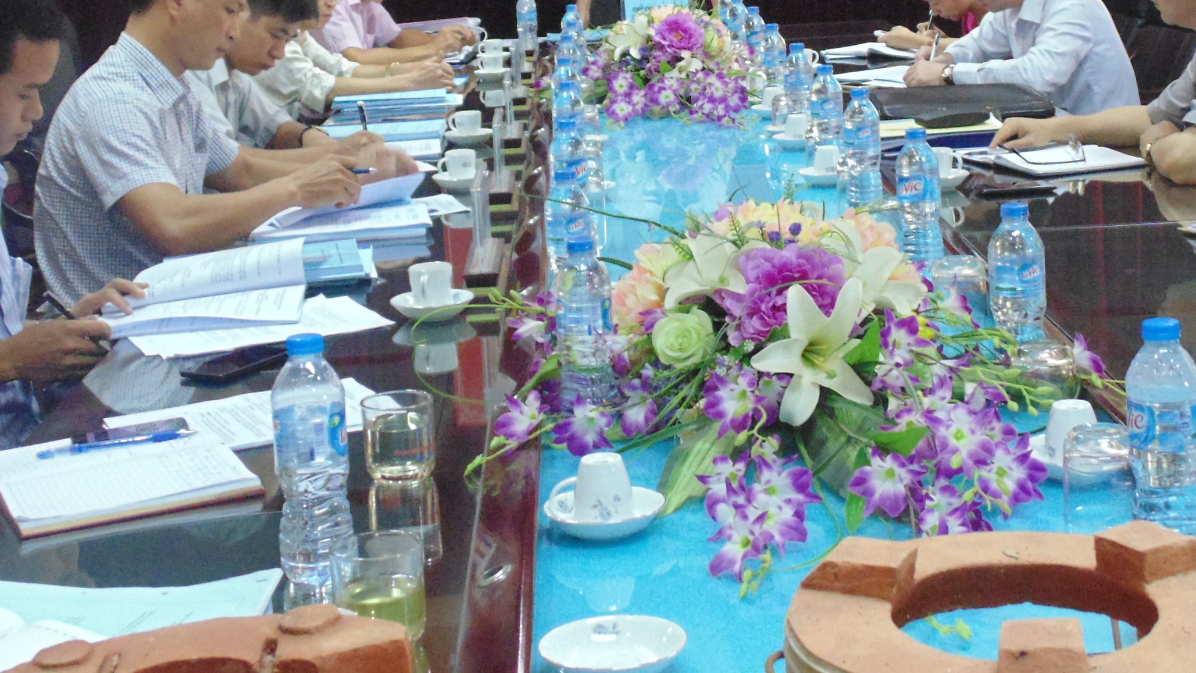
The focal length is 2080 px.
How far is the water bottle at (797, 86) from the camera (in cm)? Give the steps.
Edge pixels: (794, 42), (791, 121)
Actual size ~ 17.9 cm
Size in pixels = sqrt((794 - 791)**2 + (121 - 42)**2) = 79 px
Distance from the camera = focal length * actual size / size in pixels = 2080 * 17.9 / 79 = 471.3 cm
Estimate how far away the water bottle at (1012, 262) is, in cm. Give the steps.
Edge pixels: (1013, 200), (1019, 340)
Actual size ~ 16.3 cm
Size in pixels = sqrt((1019 - 1013)**2 + (340 - 200)**2) = 140 px
Distance from the camera = focal length * actual size / size in pixels = 2080 * 16.3 / 140 = 242.2 cm
